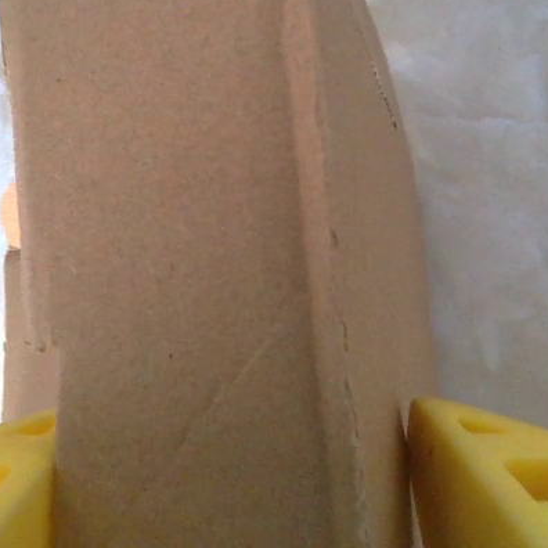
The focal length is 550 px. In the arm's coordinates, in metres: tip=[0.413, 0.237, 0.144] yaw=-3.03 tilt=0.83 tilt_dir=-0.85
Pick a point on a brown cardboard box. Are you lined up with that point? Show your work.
Brown cardboard box: at (224, 277)
Where the gripper would land if lowered straight down: (258, 427)
Gap right in the picture ≈ 0.015 m (measured in the arm's xy plane; from this camera angle, the point appears left of the landing spot)
Gap up in the picture ≈ 0.023 m
Picture right, in the arm's axes = (cos(yaw), sin(yaw)) = (cos(-3.03), sin(-3.03)) = (-0.994, -0.111)
Picture up, in the arm's axes = (-sin(yaw), cos(yaw)) = (0.111, -0.994)
Move = gap right · picture right + gap up · picture up = 0.015 · (-0.994, -0.111) + 0.023 · (0.111, -0.994) = (-0.012, -0.025) m
New position = tip + move = (0.413, 0.237) + (-0.012, -0.025) = (0.401, 0.212) m
Distance to move = √((-0.012)² + (-0.025)²) = 0.028 m
Lined up (within 0.02 m)? 0.028 ≥ 0.02, so no
